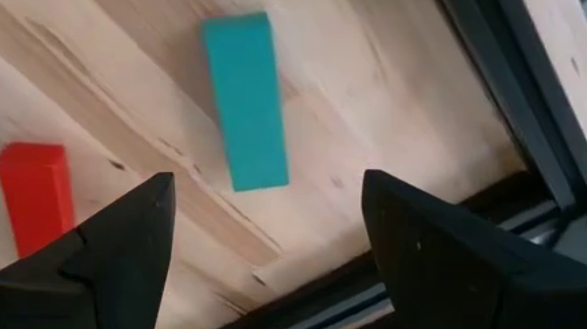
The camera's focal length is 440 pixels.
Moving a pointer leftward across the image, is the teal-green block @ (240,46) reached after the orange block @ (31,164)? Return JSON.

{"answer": "no"}

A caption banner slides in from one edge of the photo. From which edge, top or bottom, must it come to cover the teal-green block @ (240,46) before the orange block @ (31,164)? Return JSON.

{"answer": "top"}

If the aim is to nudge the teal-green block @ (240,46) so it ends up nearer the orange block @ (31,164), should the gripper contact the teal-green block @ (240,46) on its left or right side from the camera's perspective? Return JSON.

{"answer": "right"}

